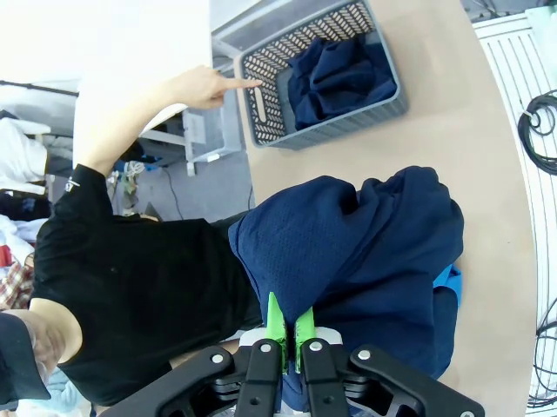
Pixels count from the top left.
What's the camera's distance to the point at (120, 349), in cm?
Roughly 51.3 cm
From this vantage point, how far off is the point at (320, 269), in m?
Roughly 0.126 m
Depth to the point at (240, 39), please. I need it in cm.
Roughly 195.7 cm
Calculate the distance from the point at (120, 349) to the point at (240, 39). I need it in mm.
Roughly 2045 mm
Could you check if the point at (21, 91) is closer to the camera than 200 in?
Yes
